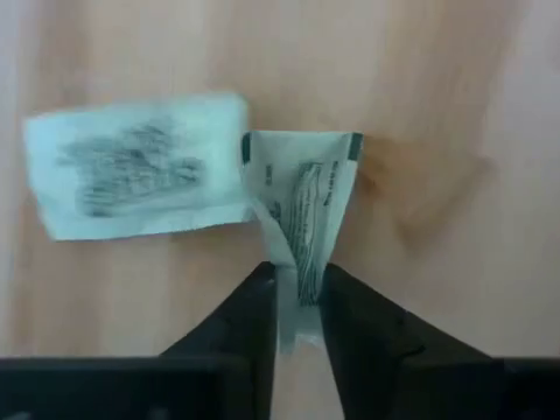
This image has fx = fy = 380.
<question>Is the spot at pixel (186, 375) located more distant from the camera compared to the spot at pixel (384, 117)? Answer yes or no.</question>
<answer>no</answer>
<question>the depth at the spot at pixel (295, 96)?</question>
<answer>10.1 cm</answer>
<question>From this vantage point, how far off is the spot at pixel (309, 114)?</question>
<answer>10.2 cm</answer>
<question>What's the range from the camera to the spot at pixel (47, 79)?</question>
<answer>9.8 cm</answer>
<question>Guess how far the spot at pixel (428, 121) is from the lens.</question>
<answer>10.3 cm</answer>
